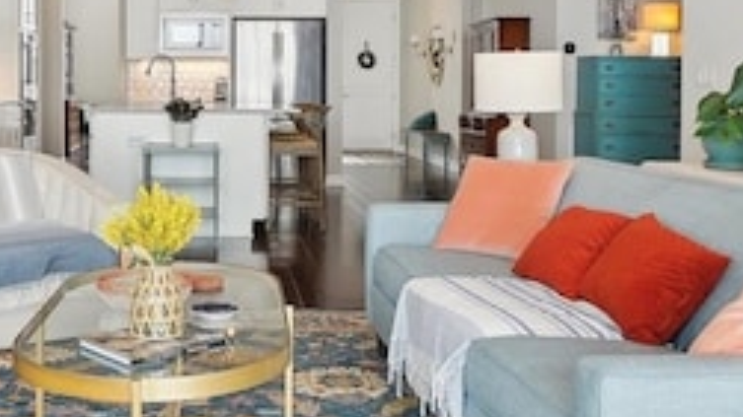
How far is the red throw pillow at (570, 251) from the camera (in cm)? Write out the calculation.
Edges: (512, 270), (629, 216)
True size ≈ 41.3 cm
Apparent size = √((629 − 512)² + (270 − 216)²) = 129 px
Focal length ≈ 920 px
Distance from the camera = focal length × true size / apparent size = 920 × 41.3 / 129 = 294.5 cm
